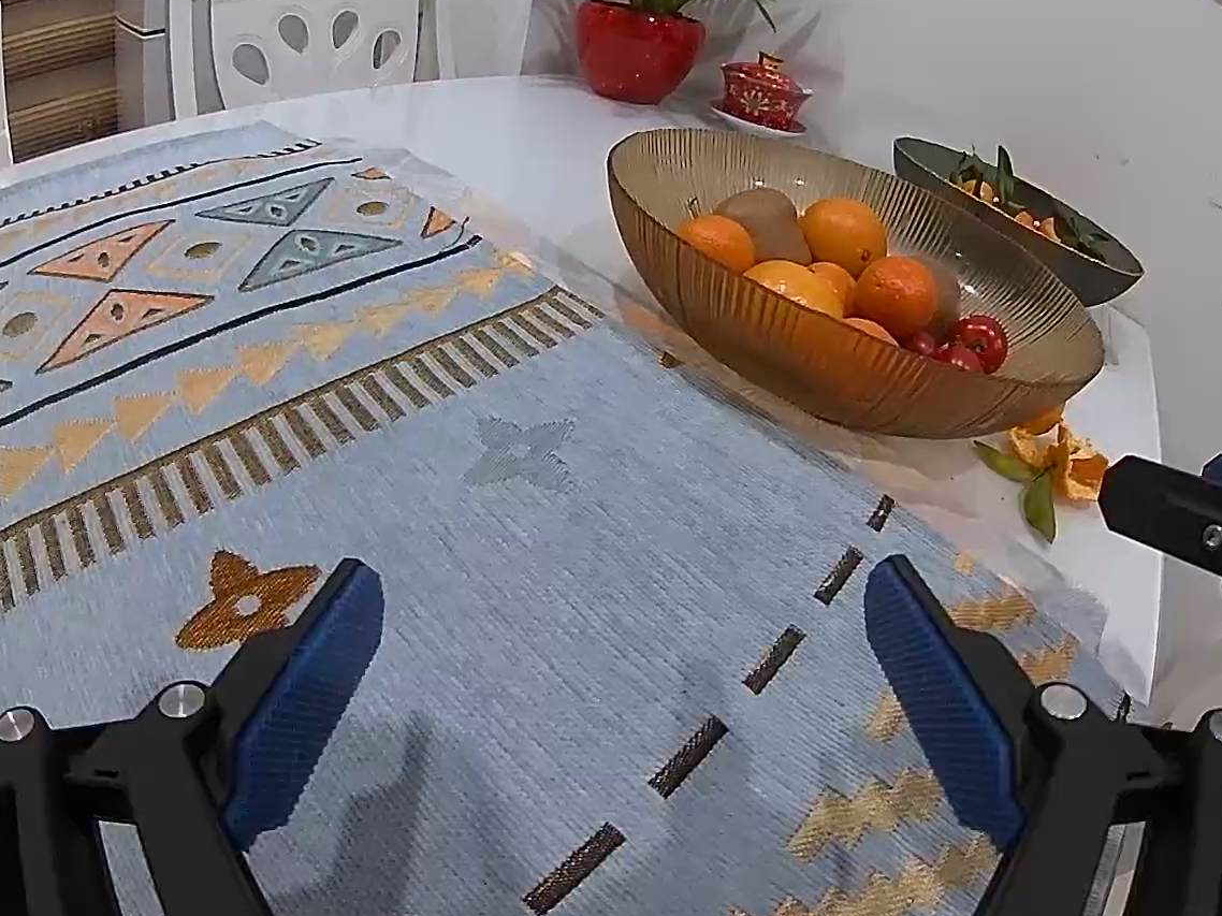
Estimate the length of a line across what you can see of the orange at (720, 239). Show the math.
Physical span: about 3.7 cm
Endpoints: (686, 222), (755, 256)
Span in pixels = sqrt((755 - 686)^2 + (256 - 222)^2) = 77 px
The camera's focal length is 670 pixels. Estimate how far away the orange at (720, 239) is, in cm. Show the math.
Depth = focal length * physical span / span in pixels = 670 * 3.7 / 77 = 32.2 cm
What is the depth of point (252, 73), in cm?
58.4
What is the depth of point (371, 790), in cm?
11.9
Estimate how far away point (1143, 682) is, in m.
0.19
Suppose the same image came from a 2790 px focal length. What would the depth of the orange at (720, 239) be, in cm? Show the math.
Depth = focal length * physical span / span in pixels = 2790 * 3.7 / 77 = 134.1 cm
